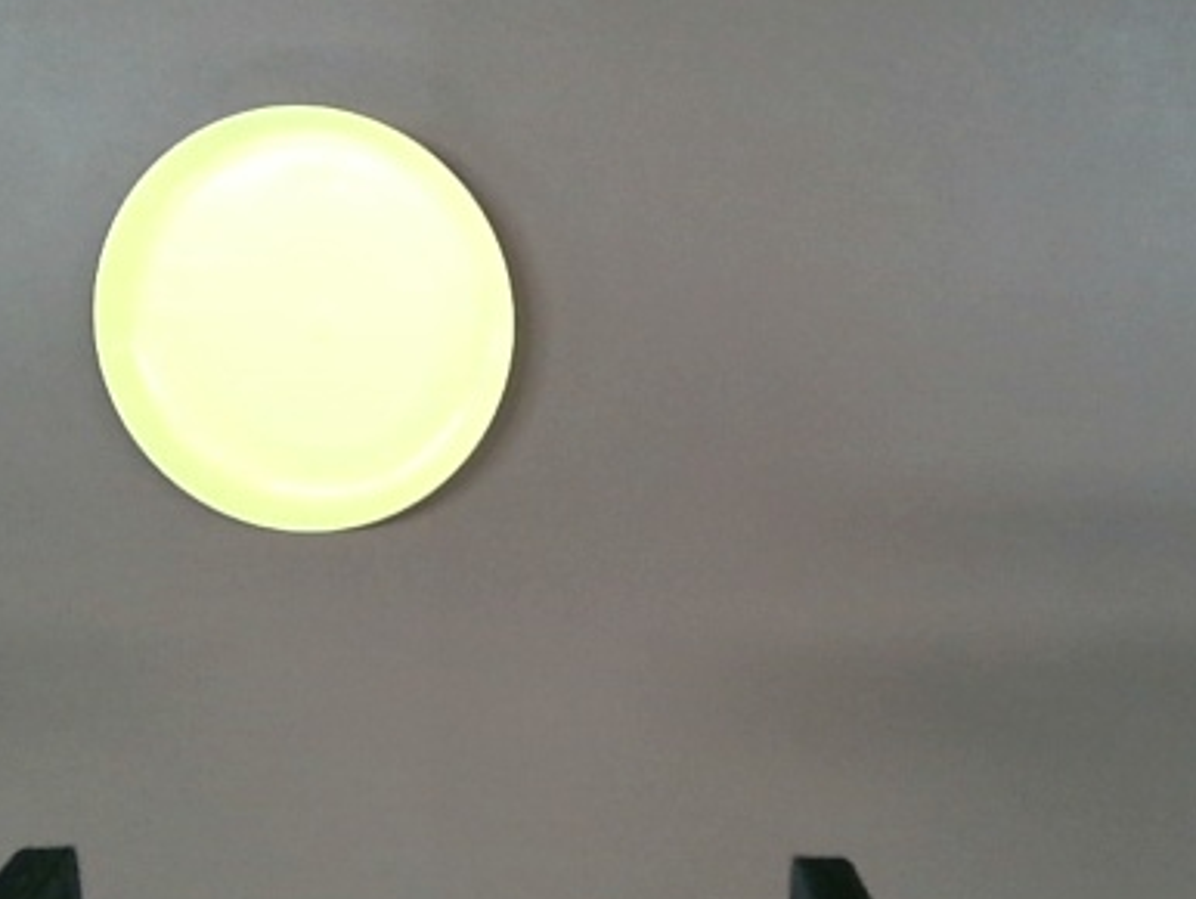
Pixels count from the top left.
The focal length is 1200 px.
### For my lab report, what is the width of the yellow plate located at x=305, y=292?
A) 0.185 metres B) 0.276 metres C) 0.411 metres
A

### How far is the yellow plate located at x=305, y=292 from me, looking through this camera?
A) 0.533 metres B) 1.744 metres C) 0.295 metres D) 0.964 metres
A

